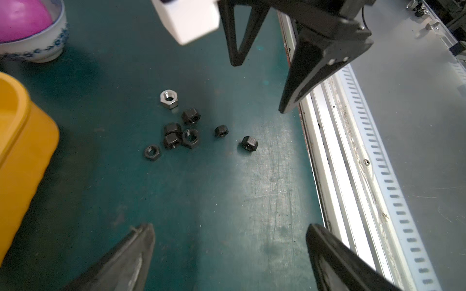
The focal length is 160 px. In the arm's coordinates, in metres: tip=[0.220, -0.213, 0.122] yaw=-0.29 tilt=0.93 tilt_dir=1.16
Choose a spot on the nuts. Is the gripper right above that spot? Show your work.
Nuts: pixel (172, 128)
Going straight down, the gripper lands at: (215, 229)
Gap right in the image ≈ -0.062 m
Gap up in the image ≈ 0.111 m
Image right, in the arm's axes = (cos(yaw), sin(yaw)) = (cos(-0.29), sin(-0.29)) = (0.958, -0.286)
Image up, in the arm's axes = (-sin(yaw), cos(yaw)) = (0.286, 0.958)
Move = gap right · image right + gap up · image up = -0.062 · (0.958, -0.286) + 0.111 · (0.286, 0.958) = (-0.028, 0.124) m
Goal = tip + move = (0.220, -0.213) + (-0.028, 0.124) = (0.192, -0.089) m
Length of the move = √((-0.028)² + 0.124²) = 0.127 m
Lined up (within 0.02 m)? 0.127 ≥ 0.02, so no
